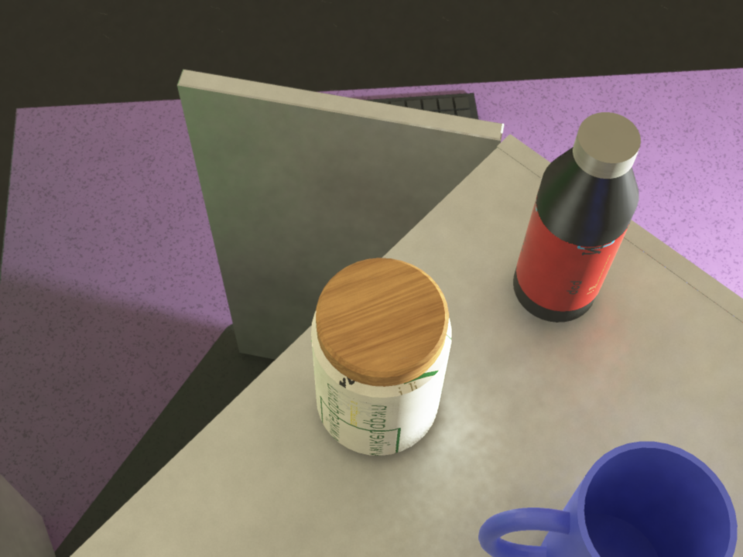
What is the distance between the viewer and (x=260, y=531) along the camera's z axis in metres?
0.549

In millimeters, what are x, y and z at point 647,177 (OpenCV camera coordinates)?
(320, -117, 1193)

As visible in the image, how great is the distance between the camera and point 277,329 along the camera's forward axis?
100.6 cm

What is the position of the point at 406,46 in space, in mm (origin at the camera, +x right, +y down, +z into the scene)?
(75, -494, 2186)

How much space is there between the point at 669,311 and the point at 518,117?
25.60 inches

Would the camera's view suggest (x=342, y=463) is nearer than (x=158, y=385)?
Yes

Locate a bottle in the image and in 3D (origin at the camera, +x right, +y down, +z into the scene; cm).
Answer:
[579,220], at (10.4, -2.9, 51.6)

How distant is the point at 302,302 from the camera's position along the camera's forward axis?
3.088ft

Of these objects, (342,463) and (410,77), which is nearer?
(342,463)

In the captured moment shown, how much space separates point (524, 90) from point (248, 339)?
18.62 inches

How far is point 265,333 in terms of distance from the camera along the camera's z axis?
3.341 feet

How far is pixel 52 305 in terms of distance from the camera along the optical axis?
1.101 meters

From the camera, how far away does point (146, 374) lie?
1.065 m

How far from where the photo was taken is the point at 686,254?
3.755 ft

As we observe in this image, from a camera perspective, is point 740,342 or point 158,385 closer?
point 740,342

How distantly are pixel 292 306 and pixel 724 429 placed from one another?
0.466 metres

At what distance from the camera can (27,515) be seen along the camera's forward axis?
916 millimetres

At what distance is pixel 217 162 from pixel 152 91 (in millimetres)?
1424

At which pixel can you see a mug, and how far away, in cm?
(629, 510), 53.6 cm
